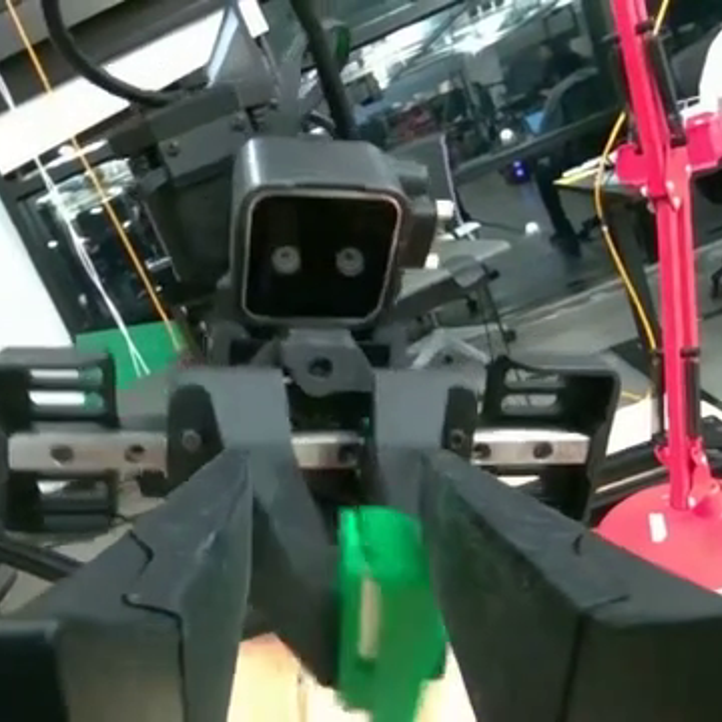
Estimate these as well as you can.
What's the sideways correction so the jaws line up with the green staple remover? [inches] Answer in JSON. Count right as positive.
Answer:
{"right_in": 0.3}
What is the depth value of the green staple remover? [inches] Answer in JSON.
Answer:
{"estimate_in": 4.2}
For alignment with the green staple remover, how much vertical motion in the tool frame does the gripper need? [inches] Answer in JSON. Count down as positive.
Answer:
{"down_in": 0.9}
